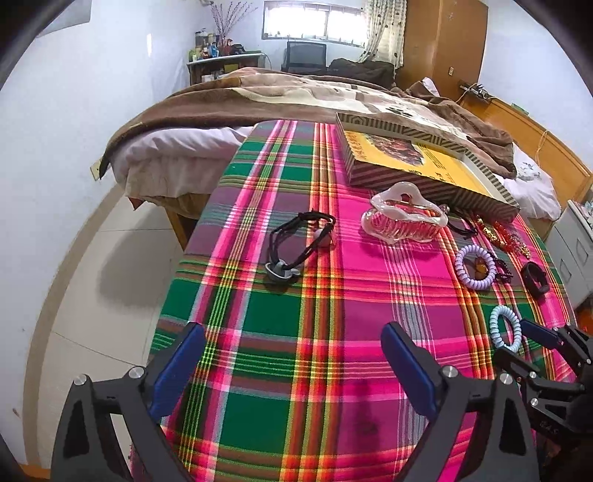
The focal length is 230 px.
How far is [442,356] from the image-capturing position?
133 millimetres

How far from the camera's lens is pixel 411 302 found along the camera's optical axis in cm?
16.4

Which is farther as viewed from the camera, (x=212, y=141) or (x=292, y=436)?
(x=212, y=141)

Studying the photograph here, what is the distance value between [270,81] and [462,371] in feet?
3.677

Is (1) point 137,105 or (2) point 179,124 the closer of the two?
(2) point 179,124

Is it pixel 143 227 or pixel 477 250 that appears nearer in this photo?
pixel 477 250

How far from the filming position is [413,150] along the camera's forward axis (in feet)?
1.193

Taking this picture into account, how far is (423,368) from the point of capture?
7.2 centimetres

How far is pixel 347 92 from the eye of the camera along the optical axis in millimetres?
850

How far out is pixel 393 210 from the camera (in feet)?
0.580

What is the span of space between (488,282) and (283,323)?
0.666 feet

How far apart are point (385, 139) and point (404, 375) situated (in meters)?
0.436

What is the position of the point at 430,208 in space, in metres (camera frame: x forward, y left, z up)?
(0.200, -0.140, 0.053)

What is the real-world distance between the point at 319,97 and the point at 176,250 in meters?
0.847

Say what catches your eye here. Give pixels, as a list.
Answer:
- black cord tie (293,244)

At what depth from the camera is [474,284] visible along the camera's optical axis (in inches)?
6.66

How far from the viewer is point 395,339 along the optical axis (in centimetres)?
9.6

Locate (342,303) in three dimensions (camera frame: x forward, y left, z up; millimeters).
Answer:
(161, -35, -31)
